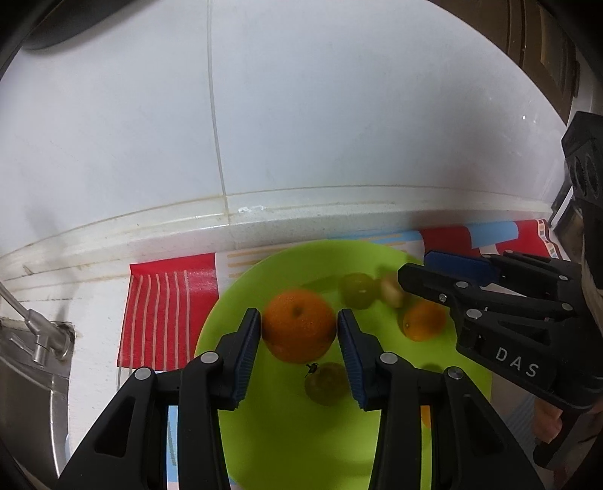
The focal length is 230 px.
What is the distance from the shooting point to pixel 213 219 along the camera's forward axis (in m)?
0.184

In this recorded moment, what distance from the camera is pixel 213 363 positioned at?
0.232 feet

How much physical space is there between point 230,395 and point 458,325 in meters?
0.098

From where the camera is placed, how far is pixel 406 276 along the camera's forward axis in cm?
13.5

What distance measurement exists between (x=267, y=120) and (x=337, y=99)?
51 millimetres

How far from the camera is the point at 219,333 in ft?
0.475

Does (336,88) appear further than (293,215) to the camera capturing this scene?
No

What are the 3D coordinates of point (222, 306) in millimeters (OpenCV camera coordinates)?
(-55, 36, 157)

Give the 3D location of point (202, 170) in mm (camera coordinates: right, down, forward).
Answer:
(-73, -65, 156)

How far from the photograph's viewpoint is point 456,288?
3.82 inches

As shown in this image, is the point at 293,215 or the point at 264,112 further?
the point at 293,215

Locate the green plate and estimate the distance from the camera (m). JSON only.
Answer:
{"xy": [271, 432], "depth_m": 0.110}

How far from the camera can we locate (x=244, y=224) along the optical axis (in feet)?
0.615

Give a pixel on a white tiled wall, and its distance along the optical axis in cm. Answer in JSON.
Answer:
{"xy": [338, 113], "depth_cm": 14.3}

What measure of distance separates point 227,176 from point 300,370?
15.1 centimetres

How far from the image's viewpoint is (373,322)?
168 millimetres

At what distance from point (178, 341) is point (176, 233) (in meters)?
0.089

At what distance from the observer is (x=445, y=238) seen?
0.229 meters

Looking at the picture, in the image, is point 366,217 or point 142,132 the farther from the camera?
point 366,217
